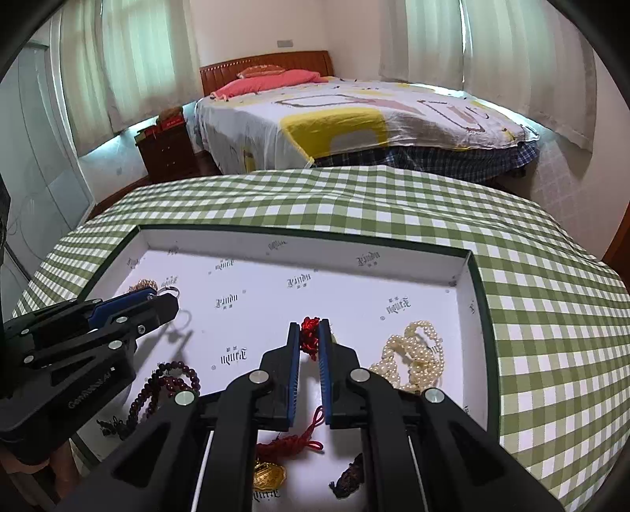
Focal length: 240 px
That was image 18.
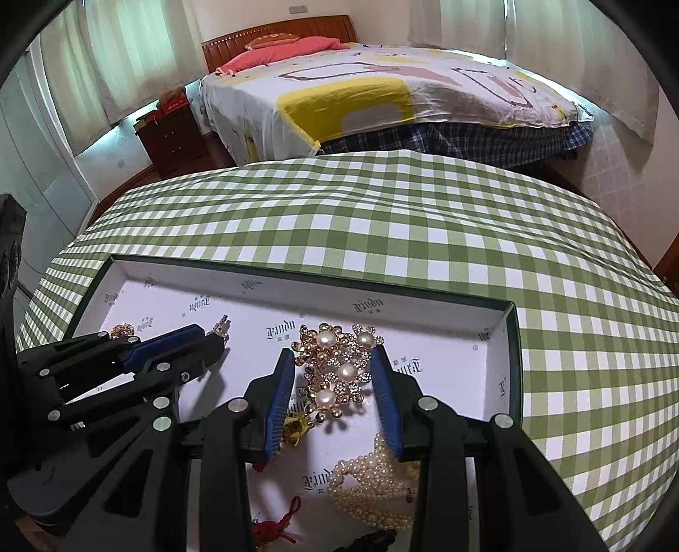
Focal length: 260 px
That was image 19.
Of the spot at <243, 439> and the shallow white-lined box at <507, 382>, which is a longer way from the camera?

shallow white-lined box at <507, 382>

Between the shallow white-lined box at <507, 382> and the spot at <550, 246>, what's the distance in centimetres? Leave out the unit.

14.5

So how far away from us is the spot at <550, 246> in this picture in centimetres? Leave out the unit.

15.9

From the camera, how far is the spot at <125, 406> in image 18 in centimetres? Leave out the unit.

11.8

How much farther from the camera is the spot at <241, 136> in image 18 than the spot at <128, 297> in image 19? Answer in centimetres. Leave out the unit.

34.4

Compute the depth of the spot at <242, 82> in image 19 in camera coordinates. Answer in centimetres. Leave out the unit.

47.9

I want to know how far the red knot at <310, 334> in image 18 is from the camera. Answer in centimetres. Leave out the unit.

12.3

